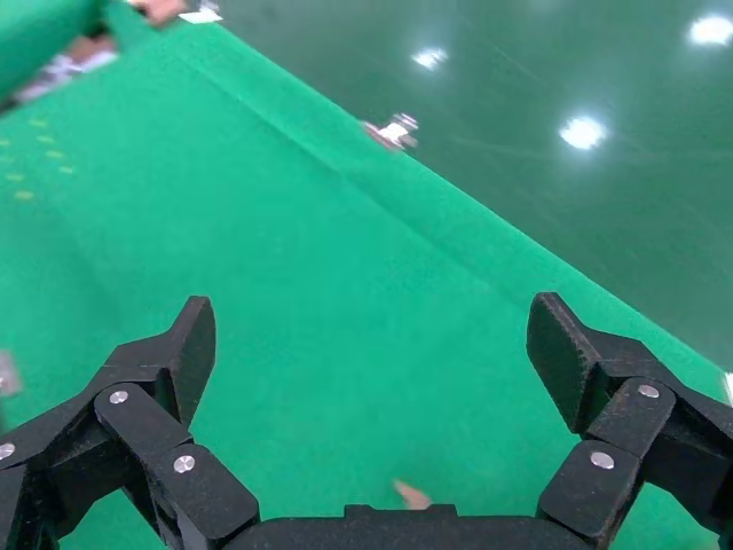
Input: So how far away from us is the spot at pixel column 121, row 211 in this picture?
(A) 18.7 inches (B) 28.8 inches (C) 12.1 inches
Output: B
Input: Measure the straight-line distance from the spot at pixel column 121, row 211 to the spot at pixel column 540, row 204.
(A) 3.2 inches (B) 12.0 inches (C) 6.2 inches (D) 23.2 inches
Output: D
Input: Can you tell how far the spot at pixel column 407, row 276 is from the camera?
(A) 11.7 inches (B) 22.8 inches
Output: B
